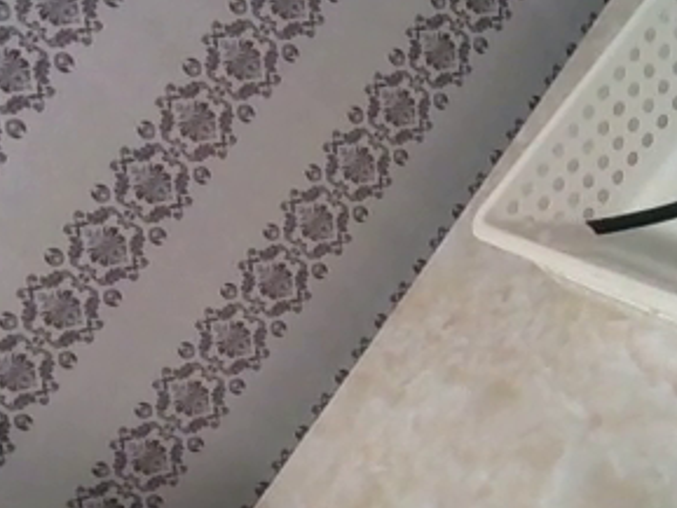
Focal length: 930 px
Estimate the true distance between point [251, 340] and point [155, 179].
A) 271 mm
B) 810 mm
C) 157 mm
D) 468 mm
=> C
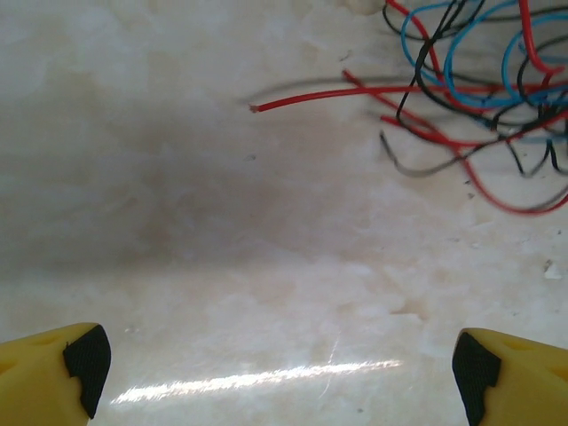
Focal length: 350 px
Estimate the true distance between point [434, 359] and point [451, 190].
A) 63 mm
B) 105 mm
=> B
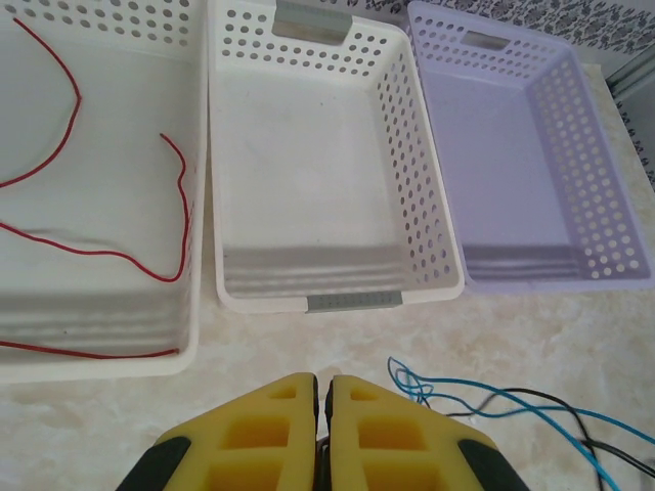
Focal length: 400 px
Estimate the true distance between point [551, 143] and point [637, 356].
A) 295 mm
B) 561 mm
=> A
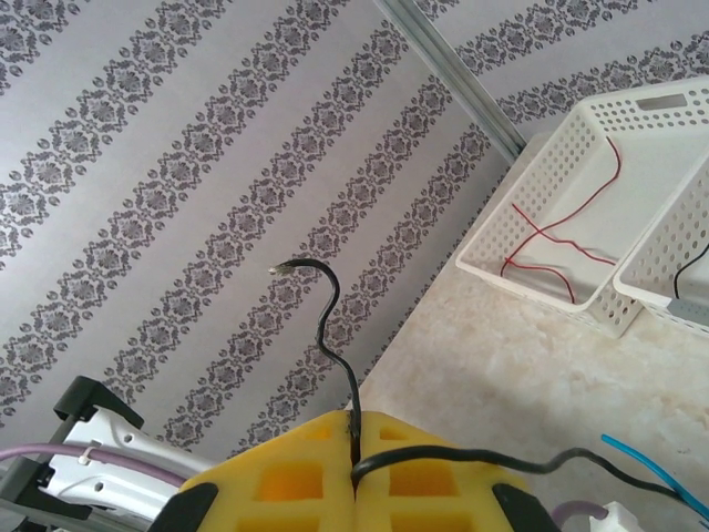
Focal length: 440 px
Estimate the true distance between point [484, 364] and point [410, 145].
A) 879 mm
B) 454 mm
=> B
